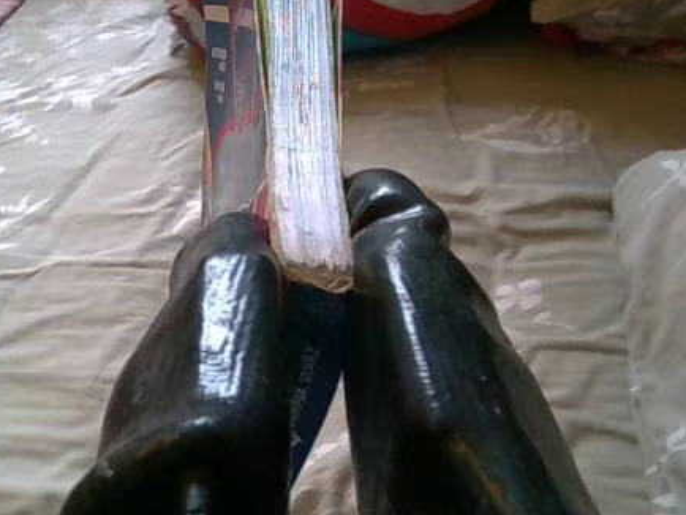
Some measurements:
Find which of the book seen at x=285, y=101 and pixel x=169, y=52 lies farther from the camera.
Pixel x=169, y=52
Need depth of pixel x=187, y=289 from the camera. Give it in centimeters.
6.8 centimeters
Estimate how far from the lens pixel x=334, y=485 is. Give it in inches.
16.4 inches
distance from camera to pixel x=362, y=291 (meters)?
0.075 meters
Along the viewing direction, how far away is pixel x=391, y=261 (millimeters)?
75 millimeters
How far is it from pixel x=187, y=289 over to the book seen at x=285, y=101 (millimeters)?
43 millimeters
